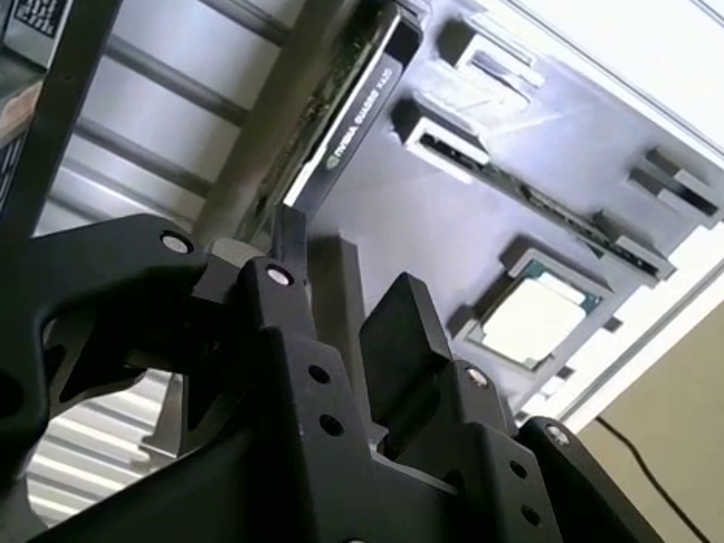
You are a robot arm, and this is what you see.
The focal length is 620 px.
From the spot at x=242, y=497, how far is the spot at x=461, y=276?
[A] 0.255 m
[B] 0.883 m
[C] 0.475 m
[A] 0.255 m
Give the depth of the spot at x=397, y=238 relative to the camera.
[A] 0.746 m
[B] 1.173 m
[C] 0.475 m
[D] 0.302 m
[D] 0.302 m
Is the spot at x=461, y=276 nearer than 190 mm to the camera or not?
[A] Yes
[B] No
[B] No
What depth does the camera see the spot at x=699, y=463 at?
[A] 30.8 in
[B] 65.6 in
[B] 65.6 in
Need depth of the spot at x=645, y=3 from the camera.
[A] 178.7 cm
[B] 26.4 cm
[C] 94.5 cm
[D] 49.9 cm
[B] 26.4 cm
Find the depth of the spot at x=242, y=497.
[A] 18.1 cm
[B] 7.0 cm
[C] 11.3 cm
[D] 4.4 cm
[B] 7.0 cm
